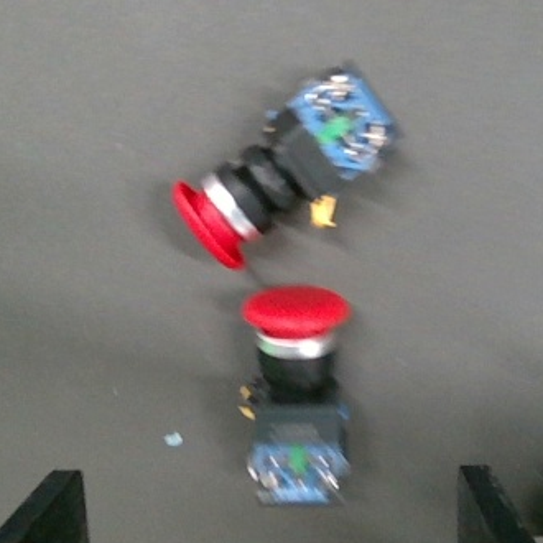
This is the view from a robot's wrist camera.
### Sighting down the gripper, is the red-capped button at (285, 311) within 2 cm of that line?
no

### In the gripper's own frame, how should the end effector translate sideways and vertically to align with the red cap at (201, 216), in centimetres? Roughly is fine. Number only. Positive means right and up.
(-3, 8)

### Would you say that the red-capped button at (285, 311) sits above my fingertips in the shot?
yes

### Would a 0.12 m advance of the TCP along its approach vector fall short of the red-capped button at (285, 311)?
no

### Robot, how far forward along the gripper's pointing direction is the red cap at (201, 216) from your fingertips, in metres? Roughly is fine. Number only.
0.06

